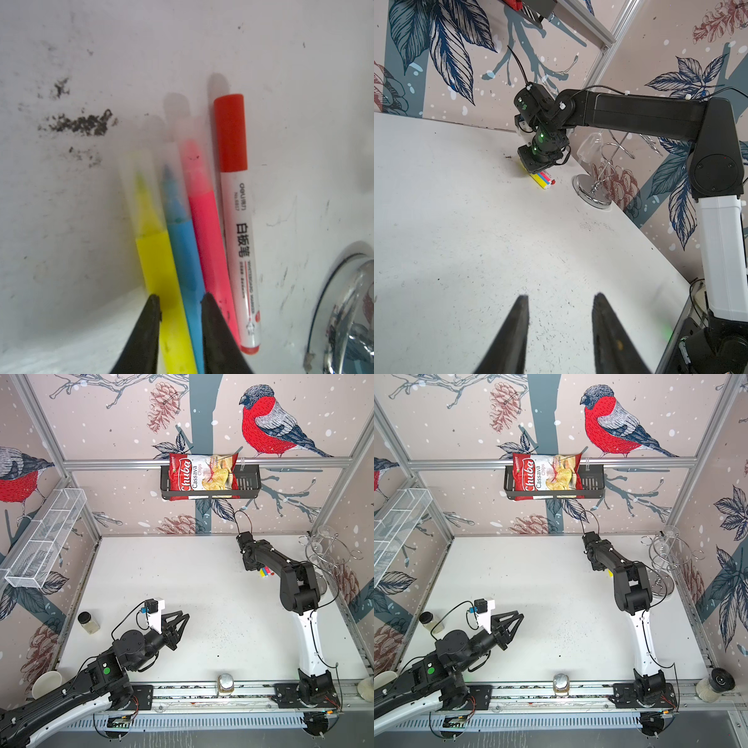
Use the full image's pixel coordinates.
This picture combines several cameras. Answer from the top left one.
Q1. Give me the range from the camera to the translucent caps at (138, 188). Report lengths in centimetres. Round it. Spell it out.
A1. ten centimetres

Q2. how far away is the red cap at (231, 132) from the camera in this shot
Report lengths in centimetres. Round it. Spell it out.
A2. eleven centimetres

